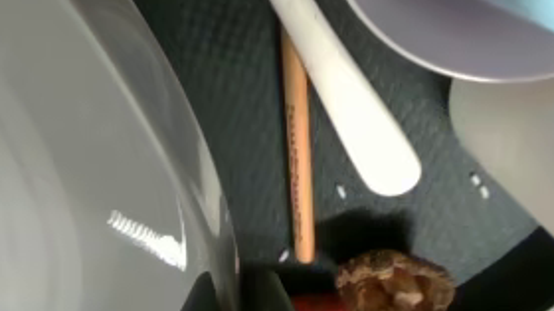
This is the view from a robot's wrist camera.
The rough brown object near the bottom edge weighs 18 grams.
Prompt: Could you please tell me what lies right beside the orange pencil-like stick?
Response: A white, rounded-end handle lies right beside it.

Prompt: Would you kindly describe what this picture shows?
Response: A close-up view shows a dark textured surface with several smooth, pale, rounded items, a slim orange stick, a white handle and a rough brown object near the bottom edge.

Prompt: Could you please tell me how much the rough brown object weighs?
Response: 18 grams

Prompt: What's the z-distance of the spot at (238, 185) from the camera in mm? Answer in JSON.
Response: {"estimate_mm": 252}

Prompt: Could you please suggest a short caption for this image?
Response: Close-up of assorted items on a dark surface

